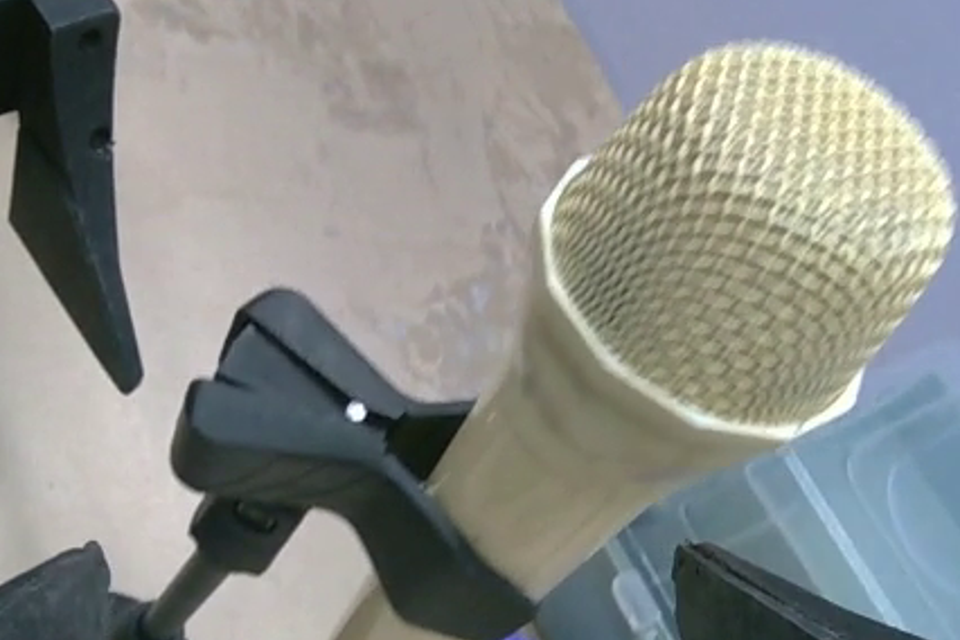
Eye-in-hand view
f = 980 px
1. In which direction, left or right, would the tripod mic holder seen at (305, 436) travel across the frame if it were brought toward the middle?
right
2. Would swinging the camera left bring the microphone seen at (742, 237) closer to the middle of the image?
no
